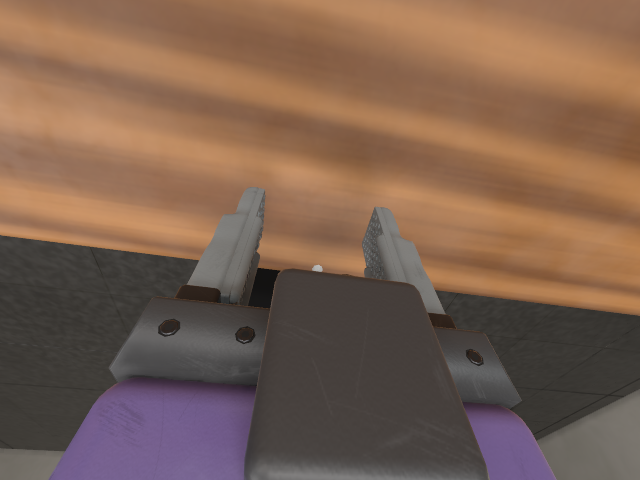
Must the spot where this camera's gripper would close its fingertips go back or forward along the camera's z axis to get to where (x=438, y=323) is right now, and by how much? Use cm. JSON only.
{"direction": "back", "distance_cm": 6.7}

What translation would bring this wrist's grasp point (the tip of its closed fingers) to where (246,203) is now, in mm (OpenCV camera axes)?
(-34, -5, -28)

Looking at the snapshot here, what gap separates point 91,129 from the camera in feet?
0.54

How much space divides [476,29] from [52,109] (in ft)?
0.78

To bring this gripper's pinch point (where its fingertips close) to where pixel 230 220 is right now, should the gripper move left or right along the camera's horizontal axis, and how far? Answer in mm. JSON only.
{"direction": "left", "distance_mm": 37}

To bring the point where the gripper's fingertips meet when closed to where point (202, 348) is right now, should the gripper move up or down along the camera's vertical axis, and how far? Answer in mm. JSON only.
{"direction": "down", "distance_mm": 38}

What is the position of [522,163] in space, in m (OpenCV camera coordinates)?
(0.134, -0.051, 0.178)

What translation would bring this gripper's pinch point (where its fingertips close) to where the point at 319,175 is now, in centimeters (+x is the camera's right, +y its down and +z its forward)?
(0.1, -3.1, 2.5)

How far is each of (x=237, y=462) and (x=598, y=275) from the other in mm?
330

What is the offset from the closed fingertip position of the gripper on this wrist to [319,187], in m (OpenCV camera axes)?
(0.001, -0.024, 0.031)

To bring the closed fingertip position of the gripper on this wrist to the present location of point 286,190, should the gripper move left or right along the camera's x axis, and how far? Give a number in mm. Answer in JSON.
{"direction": "left", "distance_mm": 22}

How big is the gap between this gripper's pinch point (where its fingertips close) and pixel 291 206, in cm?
4.6

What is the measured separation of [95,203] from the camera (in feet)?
0.64

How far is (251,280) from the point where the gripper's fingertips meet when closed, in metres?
0.06

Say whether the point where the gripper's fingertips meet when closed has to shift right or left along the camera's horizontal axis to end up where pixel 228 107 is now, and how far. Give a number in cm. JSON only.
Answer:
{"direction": "left", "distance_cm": 5.2}

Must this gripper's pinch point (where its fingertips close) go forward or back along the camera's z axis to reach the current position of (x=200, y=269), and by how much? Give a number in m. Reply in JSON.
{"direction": "back", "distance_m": 0.065}

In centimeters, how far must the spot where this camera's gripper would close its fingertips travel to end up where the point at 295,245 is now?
6.8

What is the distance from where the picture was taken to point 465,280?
24.6cm

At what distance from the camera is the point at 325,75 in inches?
5.81

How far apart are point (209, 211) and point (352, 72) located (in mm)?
133
